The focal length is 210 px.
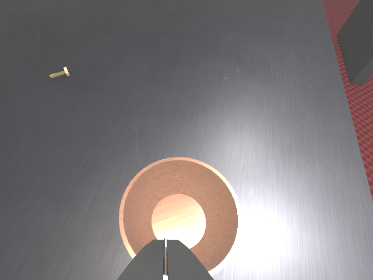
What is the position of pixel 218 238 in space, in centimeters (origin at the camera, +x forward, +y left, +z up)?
(16.8, -2.4, -7.7)

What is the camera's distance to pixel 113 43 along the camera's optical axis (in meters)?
0.33

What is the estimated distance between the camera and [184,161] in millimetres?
182

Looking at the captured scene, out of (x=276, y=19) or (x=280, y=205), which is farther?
(x=276, y=19)

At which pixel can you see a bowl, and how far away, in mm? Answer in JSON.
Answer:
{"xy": [182, 210], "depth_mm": 187}

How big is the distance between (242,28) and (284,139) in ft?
0.74

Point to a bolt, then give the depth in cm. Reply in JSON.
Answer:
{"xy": [60, 73], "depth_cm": 27.3}

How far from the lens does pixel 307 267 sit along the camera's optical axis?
0.17m

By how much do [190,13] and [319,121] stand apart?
28.7cm

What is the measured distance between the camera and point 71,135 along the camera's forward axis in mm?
227

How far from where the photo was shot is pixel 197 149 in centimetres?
22.9

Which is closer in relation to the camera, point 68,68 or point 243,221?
point 243,221

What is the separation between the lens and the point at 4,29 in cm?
33.7

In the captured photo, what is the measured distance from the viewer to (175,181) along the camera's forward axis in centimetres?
19.3

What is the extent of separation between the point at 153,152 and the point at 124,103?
8.1cm

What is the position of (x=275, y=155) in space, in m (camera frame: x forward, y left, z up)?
(0.231, -0.092, -0.017)

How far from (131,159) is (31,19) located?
1.181 ft

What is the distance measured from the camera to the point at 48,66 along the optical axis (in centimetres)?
29.0

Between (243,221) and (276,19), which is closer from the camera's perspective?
(243,221)
